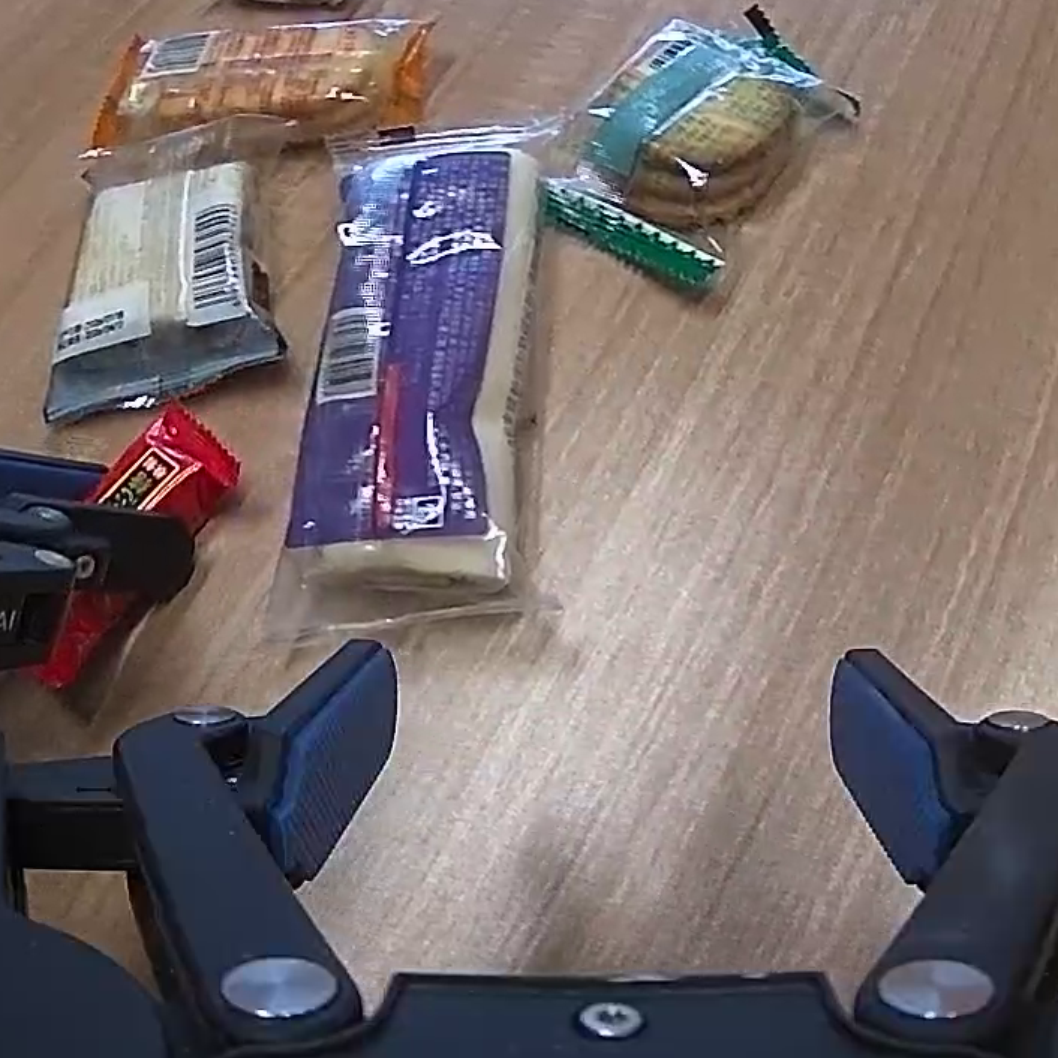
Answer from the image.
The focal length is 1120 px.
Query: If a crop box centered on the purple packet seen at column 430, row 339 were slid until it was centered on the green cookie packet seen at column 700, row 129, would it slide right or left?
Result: right
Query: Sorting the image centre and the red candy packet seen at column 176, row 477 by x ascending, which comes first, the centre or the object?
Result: the object
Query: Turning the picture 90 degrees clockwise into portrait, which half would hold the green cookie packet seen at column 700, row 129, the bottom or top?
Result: bottom
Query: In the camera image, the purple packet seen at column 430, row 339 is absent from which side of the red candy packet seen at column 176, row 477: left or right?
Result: left
